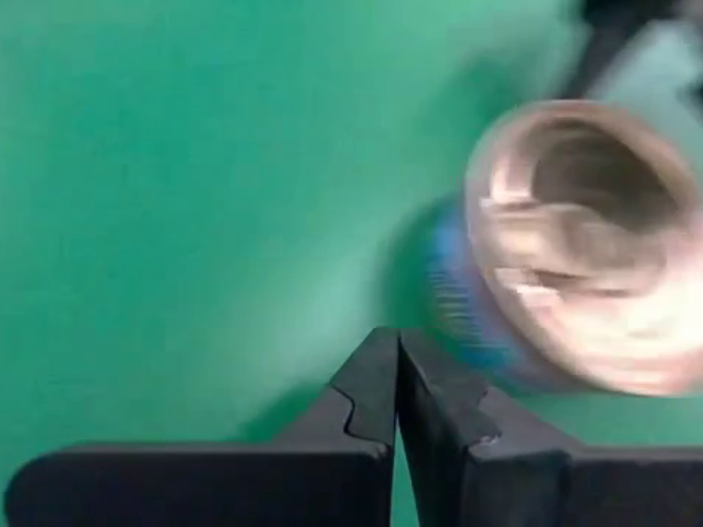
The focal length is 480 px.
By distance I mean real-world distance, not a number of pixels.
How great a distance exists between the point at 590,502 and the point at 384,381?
0.138 feet

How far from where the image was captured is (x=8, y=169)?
127 mm

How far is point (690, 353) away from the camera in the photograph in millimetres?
114

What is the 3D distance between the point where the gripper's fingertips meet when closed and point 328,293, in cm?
3.9

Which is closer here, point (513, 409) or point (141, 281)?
point (513, 409)

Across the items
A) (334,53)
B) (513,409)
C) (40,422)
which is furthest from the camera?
(334,53)

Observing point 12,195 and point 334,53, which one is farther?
point 334,53

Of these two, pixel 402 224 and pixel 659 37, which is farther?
pixel 659 37

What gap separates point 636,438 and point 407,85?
0.487 ft

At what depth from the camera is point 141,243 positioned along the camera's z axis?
0.428ft

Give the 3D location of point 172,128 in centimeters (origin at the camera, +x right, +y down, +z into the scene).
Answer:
(-5.4, -4.1, 14.4)

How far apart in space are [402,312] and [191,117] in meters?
0.089

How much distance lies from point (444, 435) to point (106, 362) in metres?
0.091

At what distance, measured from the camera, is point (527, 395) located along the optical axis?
14.9cm

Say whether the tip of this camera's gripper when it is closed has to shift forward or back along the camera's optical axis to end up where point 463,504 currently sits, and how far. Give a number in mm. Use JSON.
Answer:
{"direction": "back", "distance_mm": 49}

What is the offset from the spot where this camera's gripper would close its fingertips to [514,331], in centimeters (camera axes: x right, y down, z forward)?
(2.8, -0.4, 0.4)

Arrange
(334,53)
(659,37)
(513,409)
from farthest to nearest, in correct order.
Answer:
(659,37)
(334,53)
(513,409)

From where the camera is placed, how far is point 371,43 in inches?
7.11

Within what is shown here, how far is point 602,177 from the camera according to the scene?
0.428 feet

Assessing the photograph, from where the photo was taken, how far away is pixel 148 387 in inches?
4.70

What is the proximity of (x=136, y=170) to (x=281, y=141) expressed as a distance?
4.5 centimetres

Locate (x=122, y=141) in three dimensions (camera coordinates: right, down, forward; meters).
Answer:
(-0.067, -0.036, 0.139)

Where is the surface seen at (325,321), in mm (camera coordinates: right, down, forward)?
(-7, 17, 139)

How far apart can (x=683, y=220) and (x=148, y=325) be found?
0.146m

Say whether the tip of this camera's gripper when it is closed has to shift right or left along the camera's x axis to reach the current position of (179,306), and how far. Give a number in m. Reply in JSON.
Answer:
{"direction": "left", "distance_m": 0.058}

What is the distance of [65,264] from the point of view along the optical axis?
0.123m

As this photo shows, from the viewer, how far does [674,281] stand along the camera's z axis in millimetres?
121
